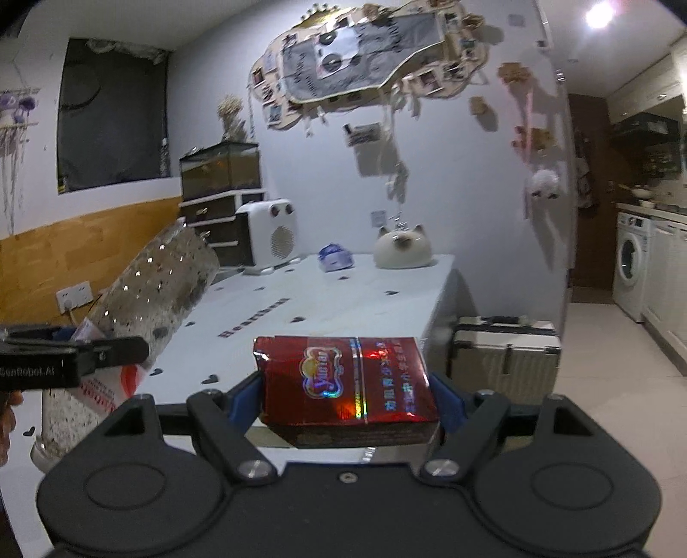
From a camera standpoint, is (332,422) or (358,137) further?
(358,137)

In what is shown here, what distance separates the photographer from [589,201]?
7.604ft

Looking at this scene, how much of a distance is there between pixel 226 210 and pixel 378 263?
60.4 centimetres

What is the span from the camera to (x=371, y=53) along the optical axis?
2.917 ft

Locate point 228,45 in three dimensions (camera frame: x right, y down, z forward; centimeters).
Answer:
(-58.1, -119.6, 107.9)

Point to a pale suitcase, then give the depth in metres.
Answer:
(505,356), 0.845 metres

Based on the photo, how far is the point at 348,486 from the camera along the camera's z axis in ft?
0.17

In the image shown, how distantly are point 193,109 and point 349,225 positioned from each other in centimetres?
103.7

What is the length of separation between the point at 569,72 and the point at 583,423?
2.96 metres

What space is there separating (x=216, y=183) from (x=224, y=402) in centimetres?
119.8

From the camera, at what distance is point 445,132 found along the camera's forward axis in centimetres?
92.2

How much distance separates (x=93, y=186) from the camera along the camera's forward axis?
100.1 centimetres

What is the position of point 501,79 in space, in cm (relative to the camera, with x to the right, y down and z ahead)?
(48.7, -70.9, 77.4)

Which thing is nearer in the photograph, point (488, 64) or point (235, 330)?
point (235, 330)

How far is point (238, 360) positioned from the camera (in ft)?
1.56

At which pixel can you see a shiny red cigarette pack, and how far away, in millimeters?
[344,380], 127 millimeters

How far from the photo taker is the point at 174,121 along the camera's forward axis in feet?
4.33

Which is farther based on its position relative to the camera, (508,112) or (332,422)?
(508,112)

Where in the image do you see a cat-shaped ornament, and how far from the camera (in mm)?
(402, 253), 899 mm

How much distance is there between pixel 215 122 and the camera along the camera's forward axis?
48.65 inches
